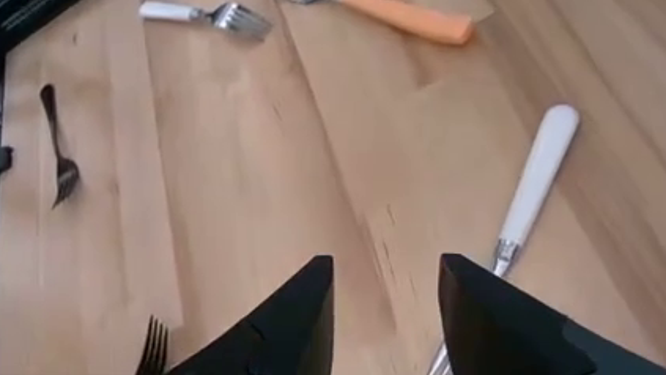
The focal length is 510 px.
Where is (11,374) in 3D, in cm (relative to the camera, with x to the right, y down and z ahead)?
(-25.1, 14.6, 40.2)

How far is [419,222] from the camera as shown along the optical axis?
29.9cm

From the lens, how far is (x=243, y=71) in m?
0.41

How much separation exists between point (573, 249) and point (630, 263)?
2.6cm

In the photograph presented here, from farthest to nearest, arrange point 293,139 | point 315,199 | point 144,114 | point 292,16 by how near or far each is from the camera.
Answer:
point 144,114 → point 292,16 → point 293,139 → point 315,199

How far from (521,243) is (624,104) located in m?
0.10

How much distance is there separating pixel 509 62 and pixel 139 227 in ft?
0.97

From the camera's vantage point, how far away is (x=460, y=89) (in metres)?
0.32

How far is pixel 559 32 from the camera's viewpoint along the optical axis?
0.31 metres

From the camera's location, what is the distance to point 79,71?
0.52 metres

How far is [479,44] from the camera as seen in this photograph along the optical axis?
0.33m

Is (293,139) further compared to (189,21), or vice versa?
(189,21)

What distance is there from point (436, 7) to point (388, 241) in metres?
0.17

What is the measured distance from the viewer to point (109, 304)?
384mm

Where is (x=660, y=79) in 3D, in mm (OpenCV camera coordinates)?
(176, -58, 270)

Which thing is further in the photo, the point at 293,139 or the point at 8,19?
the point at 8,19

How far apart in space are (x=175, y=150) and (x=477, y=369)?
0.37m

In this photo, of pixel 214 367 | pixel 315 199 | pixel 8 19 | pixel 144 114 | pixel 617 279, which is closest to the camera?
pixel 214 367

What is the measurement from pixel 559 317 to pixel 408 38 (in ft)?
1.00

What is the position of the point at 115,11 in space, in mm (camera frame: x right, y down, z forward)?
(-226, -183, 533)

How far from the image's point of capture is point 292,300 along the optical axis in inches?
3.22

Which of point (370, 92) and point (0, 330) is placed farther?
point (0, 330)

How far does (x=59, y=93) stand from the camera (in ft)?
1.71
